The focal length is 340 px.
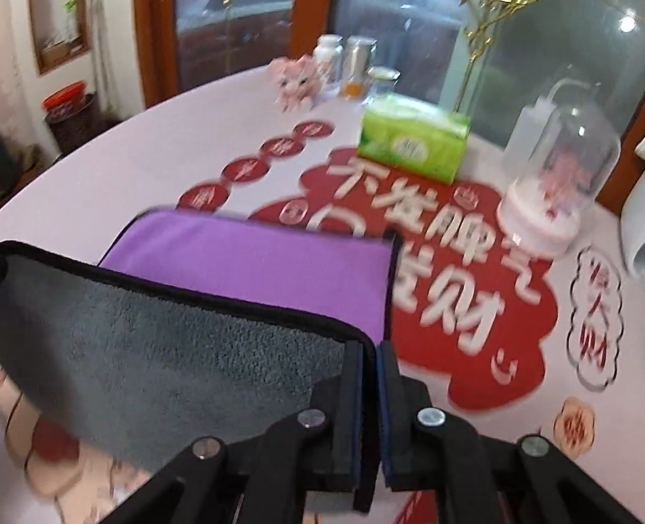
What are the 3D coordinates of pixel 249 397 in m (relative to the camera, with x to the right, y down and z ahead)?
(-0.037, 0.064, 0.152)

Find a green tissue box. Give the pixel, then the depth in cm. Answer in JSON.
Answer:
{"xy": [410, 144], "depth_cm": 38.9}

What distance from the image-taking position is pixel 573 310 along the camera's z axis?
0.287 meters

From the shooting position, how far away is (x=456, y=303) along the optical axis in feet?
0.955

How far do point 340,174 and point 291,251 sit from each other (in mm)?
142

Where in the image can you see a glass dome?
(560, 180)

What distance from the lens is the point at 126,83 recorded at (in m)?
1.171

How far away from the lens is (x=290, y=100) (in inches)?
19.92

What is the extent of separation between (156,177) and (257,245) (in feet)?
0.635

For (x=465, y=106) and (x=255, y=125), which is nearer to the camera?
(x=255, y=125)

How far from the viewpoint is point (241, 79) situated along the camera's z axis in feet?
1.969

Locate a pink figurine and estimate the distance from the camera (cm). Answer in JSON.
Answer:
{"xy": [297, 83], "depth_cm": 48.0}

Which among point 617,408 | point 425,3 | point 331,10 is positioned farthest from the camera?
point 331,10

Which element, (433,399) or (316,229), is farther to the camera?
(316,229)

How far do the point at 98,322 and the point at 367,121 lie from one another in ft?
1.183

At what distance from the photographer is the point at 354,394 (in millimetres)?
89

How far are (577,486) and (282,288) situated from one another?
0.851ft

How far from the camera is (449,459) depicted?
0.196ft

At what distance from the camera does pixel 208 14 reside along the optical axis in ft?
2.961

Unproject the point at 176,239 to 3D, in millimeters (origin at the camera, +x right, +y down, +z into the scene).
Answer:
(-147, -22, 316)
